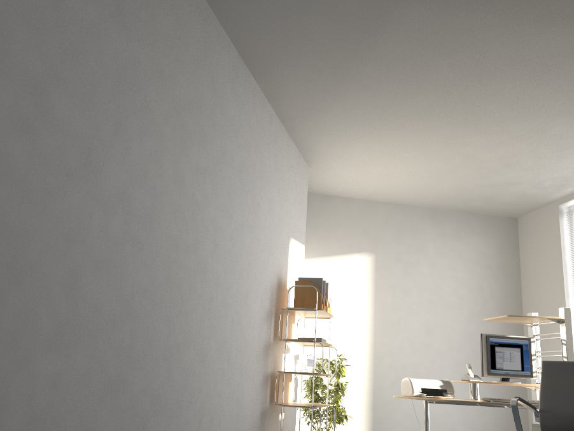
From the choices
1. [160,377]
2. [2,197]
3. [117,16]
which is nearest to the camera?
[2,197]

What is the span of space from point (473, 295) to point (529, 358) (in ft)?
6.14

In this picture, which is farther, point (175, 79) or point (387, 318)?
point (387, 318)

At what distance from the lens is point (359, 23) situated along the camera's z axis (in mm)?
3541

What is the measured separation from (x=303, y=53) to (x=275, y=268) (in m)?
1.77

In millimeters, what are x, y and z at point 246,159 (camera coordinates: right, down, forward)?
(-290, -403, 4079)

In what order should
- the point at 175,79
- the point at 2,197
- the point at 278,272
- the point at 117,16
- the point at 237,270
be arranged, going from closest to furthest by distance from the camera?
the point at 2,197
the point at 117,16
the point at 175,79
the point at 237,270
the point at 278,272

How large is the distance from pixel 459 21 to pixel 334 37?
2.58 feet

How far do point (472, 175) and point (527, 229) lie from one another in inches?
65.5

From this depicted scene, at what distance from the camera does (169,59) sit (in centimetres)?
296

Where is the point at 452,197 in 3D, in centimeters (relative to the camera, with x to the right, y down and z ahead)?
(196, -22, 662)

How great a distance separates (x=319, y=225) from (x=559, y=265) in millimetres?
2784

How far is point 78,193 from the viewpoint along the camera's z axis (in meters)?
2.20

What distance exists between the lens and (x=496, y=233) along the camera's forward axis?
7.15 m

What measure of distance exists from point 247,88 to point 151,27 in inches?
54.7

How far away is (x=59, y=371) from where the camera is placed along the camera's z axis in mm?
2069

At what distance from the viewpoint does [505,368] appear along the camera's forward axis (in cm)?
496

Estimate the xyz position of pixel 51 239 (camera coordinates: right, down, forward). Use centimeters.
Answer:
(-84, 8, 205)

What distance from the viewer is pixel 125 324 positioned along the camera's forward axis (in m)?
2.49

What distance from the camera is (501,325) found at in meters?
6.82

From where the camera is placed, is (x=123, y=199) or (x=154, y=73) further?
(x=154, y=73)

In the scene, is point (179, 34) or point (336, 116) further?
point (336, 116)

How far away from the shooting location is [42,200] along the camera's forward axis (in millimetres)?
2006
